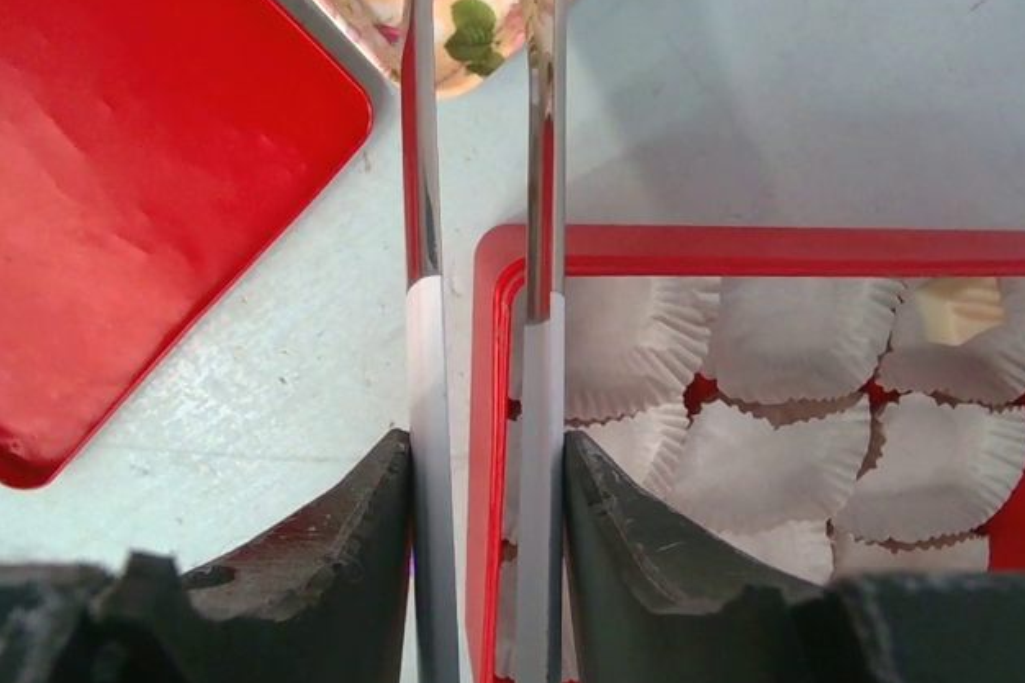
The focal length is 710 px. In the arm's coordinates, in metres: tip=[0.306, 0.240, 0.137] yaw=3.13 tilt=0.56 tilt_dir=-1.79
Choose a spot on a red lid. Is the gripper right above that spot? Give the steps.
Red lid: at (76, 126)
Going straight down, the gripper lands at: (446, 293)
Error right in the picture ≈ -0.122 m
Error up in the picture ≈ 0.064 m
Picture right, in the arm's axes = (cos(yaw), sin(yaw)) = (cos(3.13), sin(3.13)) = (-1.000, 0.012)
Picture up, in the arm's axes = (-sin(yaw), cos(yaw)) = (-0.012, -1.000)
Move = error right × picture right + error up × picture up = -0.122 × (-1.000, 0.012) + 0.064 × (-0.012, -1.000) = (0.121, -0.065) m
Target = tip + move = (0.306, 0.240) + (0.121, -0.065) = (0.427, 0.175) m
Length of the move = √(0.121² + (-0.065)²) = 0.137 m
Lined up (within 0.02 m)? 0.137 ≥ 0.02, so no
